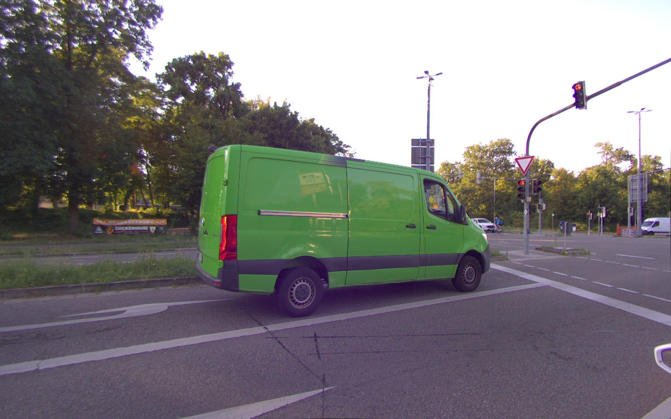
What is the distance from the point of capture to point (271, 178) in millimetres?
4778

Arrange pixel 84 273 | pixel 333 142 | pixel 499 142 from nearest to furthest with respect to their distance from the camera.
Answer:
1. pixel 84 273
2. pixel 333 142
3. pixel 499 142

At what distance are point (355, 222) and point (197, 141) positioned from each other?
2230 centimetres

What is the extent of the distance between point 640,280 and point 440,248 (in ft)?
18.2

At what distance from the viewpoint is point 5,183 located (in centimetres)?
1844

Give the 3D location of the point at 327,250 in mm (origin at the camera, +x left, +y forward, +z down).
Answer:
(155, 5167, 559)

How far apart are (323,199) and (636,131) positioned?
5147cm

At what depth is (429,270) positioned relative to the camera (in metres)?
6.28

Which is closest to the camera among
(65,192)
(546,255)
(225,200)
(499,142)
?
(225,200)

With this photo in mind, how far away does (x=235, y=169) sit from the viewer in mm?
4525

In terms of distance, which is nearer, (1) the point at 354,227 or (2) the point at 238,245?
(2) the point at 238,245

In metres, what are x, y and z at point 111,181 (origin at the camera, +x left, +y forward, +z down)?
(13.67, 20.78, -1.76)

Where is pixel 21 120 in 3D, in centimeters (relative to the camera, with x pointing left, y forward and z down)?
(1401, 1521, -390)

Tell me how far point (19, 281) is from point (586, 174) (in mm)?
82546

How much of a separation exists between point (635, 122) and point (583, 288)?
154ft

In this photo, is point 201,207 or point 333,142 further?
point 333,142

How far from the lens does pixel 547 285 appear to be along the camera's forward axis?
7.28 meters

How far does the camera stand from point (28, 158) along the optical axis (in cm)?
1549

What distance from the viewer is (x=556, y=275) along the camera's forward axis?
340 inches

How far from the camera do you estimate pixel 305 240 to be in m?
4.96

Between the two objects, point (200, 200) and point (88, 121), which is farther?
point (88, 121)

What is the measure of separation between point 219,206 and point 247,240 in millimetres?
550

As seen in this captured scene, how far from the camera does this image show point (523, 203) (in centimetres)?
7178
